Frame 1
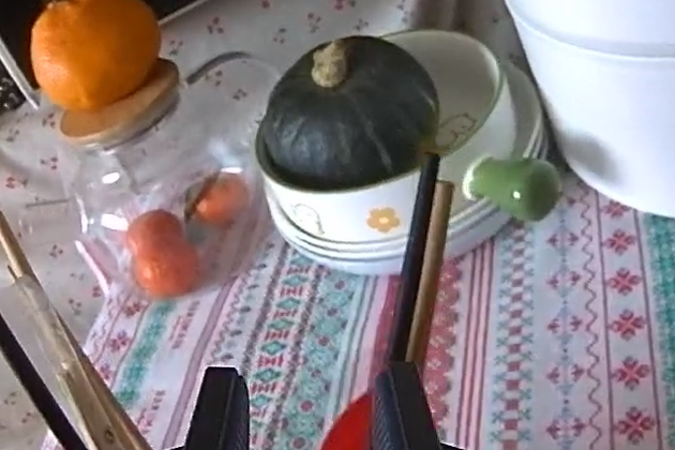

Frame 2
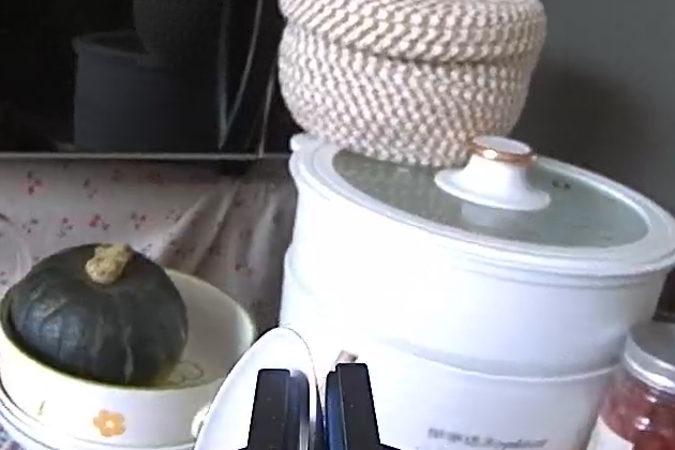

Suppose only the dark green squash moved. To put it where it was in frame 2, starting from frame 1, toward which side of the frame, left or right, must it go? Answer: Left
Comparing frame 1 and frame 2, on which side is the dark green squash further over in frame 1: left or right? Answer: Right
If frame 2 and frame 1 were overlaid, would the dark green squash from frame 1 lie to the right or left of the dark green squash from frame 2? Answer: Right
